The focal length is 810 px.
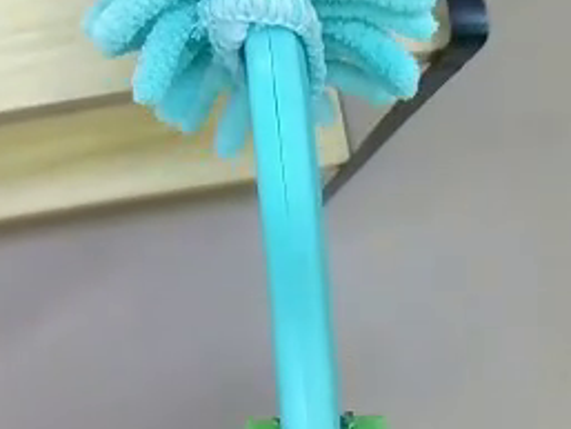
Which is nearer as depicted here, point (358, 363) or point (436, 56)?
point (436, 56)

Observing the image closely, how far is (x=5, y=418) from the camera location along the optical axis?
20.60 inches

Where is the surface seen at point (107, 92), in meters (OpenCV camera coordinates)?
(-0.049, -0.034, 0.218)

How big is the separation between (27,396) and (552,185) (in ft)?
1.35

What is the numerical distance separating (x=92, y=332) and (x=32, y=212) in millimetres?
173

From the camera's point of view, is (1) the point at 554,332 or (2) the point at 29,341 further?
(1) the point at 554,332

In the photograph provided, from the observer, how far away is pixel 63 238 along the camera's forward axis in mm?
545

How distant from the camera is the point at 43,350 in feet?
1.75

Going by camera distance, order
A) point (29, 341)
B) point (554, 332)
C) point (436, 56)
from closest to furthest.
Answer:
1. point (436, 56)
2. point (29, 341)
3. point (554, 332)

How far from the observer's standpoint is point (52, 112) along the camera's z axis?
22.3 cm

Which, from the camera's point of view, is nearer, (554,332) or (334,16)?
(334,16)

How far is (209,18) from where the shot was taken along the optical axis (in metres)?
0.13

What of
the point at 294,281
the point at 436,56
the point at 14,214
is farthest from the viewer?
the point at 14,214

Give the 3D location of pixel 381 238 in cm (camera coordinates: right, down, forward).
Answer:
(6.8, 1.7, 56.8)

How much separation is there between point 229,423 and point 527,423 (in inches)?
8.55

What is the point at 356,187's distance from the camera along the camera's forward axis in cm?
57.1

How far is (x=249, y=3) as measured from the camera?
0.403 ft

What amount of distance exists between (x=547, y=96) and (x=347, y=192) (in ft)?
0.58

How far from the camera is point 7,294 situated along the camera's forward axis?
1.756 feet

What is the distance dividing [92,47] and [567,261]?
1.493ft

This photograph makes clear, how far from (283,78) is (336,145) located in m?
0.28

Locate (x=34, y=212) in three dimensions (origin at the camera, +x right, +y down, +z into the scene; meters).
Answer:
(-0.124, -0.001, 0.385)

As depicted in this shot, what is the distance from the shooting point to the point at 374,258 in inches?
22.26
